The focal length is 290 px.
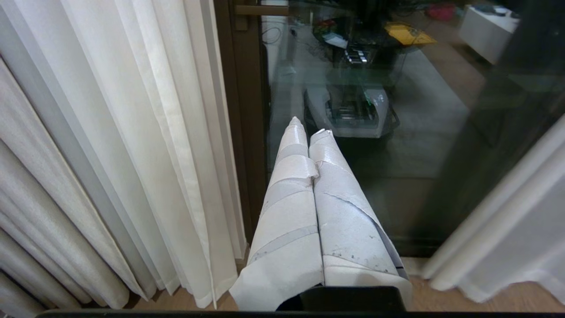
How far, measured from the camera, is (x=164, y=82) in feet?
1.74

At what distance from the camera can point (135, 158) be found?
1.974ft

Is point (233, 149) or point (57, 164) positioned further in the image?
point (233, 149)

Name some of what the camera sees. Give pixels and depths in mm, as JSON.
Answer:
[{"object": "balcony door", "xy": [397, 145], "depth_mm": 917}]

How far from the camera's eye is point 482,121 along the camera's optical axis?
0.84 meters

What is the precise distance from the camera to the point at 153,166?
63.9 centimetres

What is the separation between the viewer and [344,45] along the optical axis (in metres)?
0.71

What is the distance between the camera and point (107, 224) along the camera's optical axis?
78.7 cm

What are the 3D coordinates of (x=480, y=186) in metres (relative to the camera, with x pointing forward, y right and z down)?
(1.020, 0.716, 0.078)

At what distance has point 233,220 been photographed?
3.362 ft

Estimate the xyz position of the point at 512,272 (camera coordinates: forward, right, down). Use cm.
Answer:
(97.9, 79.8, 37.5)

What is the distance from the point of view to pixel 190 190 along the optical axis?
2.318 ft

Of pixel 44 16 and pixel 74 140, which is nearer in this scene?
pixel 44 16

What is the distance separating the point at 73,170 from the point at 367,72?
0.76 metres

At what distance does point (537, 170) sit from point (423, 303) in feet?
2.17

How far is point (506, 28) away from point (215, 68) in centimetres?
70.1

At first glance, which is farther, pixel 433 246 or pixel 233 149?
pixel 433 246

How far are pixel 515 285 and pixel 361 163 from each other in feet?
2.85
